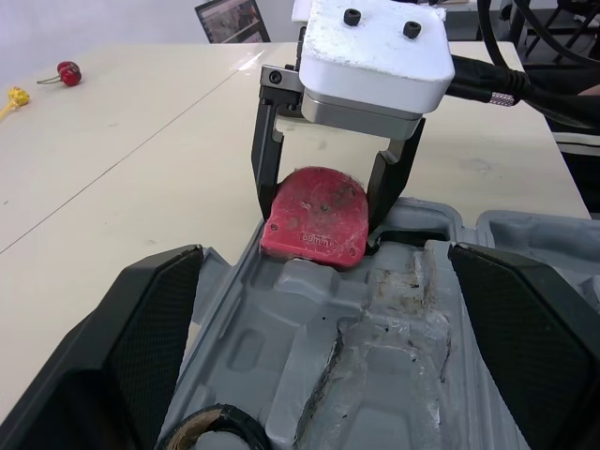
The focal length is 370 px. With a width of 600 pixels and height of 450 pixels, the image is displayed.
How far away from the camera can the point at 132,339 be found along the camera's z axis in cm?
6.3

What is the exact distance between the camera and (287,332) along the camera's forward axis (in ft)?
0.61

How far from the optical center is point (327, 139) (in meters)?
0.36

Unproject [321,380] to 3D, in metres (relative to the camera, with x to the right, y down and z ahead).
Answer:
(0.012, 0.068, 0.161)

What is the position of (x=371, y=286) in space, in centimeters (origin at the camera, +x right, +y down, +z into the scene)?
(4.3, 3.3, 20.3)

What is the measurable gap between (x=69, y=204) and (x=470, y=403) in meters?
0.32

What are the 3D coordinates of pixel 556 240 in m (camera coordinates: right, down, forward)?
(0.157, 0.008, 0.213)

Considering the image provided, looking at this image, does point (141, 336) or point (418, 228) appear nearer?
point (141, 336)

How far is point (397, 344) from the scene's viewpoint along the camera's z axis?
0.574 ft

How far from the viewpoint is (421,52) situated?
0.12m

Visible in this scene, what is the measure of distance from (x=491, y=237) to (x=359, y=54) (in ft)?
0.48

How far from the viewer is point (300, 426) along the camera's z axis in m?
0.15

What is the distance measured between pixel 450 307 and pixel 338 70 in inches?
5.13

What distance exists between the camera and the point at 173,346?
3.15 inches

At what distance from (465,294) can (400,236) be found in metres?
0.14

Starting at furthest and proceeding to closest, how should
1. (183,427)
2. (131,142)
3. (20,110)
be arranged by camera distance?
(20,110)
(131,142)
(183,427)

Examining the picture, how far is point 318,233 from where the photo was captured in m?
0.21

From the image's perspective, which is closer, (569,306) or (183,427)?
(569,306)

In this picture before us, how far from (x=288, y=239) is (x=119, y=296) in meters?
0.14

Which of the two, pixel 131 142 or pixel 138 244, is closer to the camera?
pixel 138 244

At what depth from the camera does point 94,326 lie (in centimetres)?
6.2

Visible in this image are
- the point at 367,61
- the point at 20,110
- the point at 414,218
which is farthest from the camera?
the point at 20,110

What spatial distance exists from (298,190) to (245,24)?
880 mm
